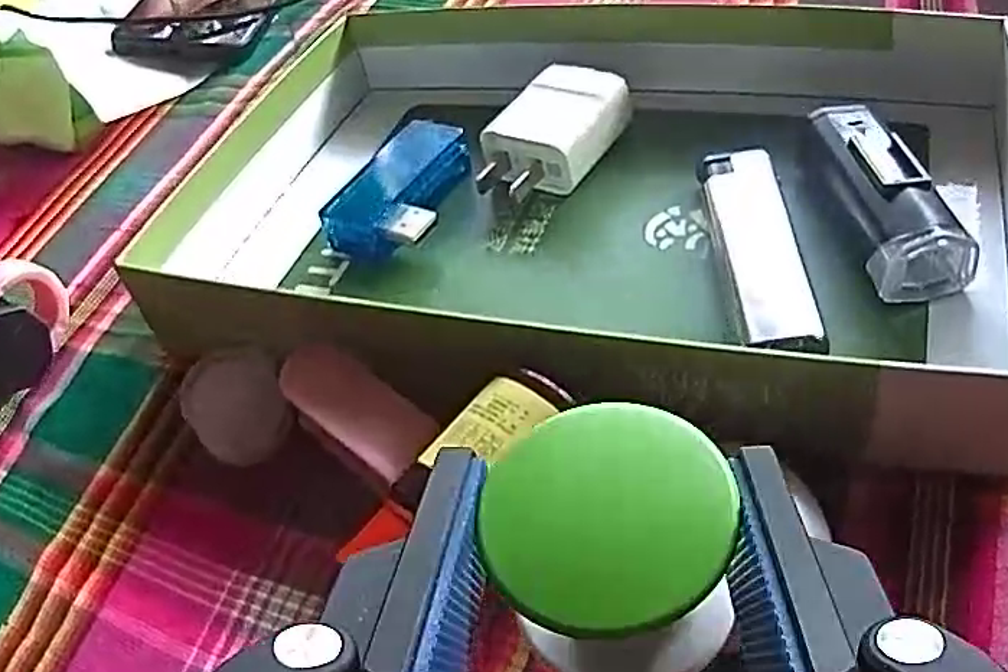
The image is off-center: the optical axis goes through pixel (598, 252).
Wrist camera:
> x, y, z in cm of the white charger relative to the camera (x forward, y left, z up)?
(27.1, 1.2, 3.8)
